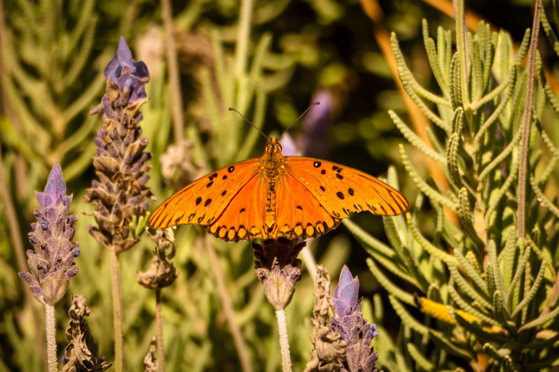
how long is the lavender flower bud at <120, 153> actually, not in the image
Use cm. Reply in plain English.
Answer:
It's about 5.8 cm long.
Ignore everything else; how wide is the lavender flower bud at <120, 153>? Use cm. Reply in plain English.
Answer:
I'd say 1.5 cm.
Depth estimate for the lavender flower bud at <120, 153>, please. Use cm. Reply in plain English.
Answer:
The depth is 23.4 cm.
